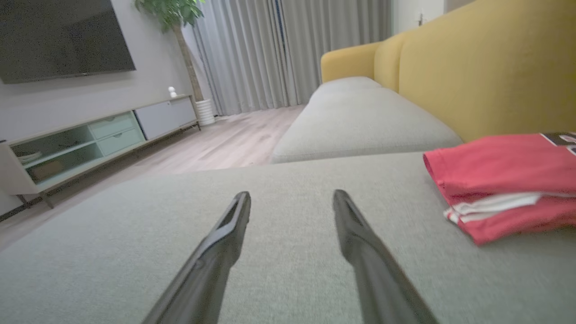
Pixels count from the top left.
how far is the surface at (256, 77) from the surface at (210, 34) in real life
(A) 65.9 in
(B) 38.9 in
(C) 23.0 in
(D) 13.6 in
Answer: B
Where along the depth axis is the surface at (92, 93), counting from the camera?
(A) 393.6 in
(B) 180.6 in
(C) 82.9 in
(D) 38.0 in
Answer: C
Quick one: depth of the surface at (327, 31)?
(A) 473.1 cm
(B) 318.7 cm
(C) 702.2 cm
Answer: B
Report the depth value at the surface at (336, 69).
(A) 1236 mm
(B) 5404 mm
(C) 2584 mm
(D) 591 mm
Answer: C
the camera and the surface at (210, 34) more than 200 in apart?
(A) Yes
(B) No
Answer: B
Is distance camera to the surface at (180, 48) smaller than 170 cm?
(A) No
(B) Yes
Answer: A
